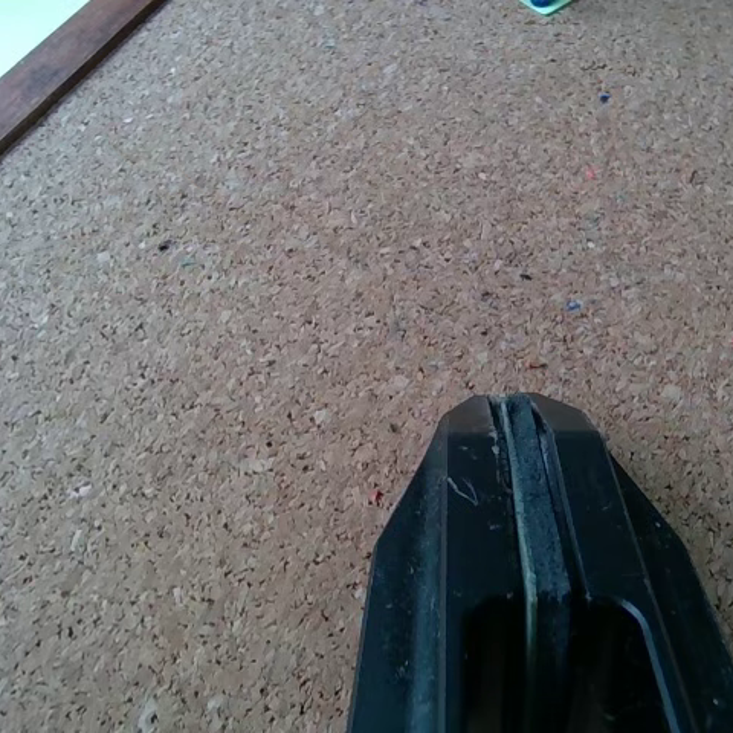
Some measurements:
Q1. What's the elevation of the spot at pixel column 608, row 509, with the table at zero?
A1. 3.4 centimeters

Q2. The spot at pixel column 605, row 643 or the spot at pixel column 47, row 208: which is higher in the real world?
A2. the spot at pixel column 605, row 643

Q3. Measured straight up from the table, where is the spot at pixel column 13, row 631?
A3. 0.0 centimeters

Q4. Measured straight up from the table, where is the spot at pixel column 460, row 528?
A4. 3.6 centimeters

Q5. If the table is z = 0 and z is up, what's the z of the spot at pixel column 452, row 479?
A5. 3.3 centimeters

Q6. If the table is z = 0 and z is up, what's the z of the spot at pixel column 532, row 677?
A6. 3.1 centimeters

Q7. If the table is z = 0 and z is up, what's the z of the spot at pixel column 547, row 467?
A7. 2.9 centimeters

